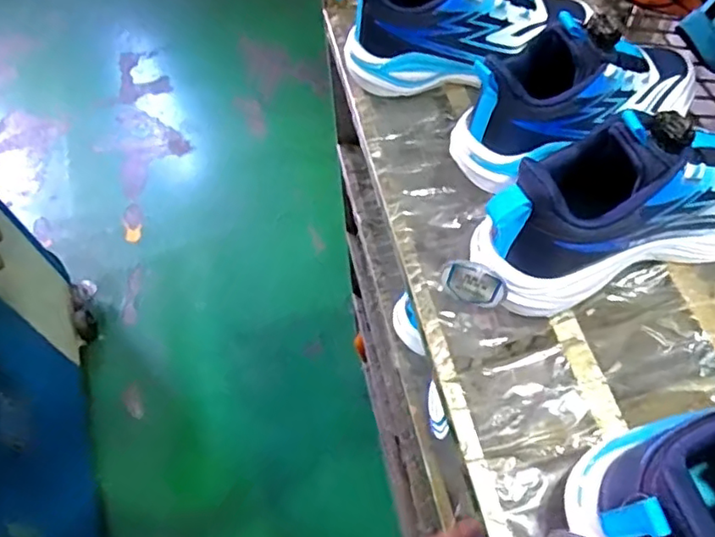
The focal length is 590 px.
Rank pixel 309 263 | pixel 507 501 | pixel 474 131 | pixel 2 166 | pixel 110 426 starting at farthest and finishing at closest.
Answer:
pixel 2 166 > pixel 309 263 > pixel 110 426 > pixel 474 131 > pixel 507 501

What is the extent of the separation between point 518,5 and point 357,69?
0.507ft

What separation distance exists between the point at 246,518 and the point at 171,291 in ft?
2.13

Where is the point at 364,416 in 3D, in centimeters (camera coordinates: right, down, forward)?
(1.7, 30.9, 126.5)

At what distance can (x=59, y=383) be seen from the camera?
1.27 metres

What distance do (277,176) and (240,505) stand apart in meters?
0.89

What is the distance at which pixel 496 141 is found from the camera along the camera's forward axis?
1.483 ft

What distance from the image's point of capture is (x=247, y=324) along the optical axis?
5.011 feet

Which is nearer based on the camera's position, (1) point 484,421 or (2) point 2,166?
(1) point 484,421

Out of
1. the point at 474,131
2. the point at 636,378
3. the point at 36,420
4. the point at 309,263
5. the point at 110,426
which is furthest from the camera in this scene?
the point at 309,263

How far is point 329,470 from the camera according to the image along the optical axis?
1250 mm

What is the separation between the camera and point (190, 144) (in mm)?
1832

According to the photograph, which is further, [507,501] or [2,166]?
[2,166]

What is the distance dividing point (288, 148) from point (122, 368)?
0.75 meters

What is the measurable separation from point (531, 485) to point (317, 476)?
37.05 inches

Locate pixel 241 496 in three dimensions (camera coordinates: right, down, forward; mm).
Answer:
(-235, 465, 1258)

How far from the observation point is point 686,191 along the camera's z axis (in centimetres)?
36.5

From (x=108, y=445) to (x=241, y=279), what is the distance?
0.52m

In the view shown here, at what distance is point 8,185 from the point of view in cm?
174.5

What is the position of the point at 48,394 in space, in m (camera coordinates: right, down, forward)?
(-0.595, 0.241, 1.207)

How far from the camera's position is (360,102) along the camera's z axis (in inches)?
21.48

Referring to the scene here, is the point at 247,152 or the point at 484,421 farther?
the point at 247,152

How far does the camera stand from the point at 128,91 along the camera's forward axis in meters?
1.90
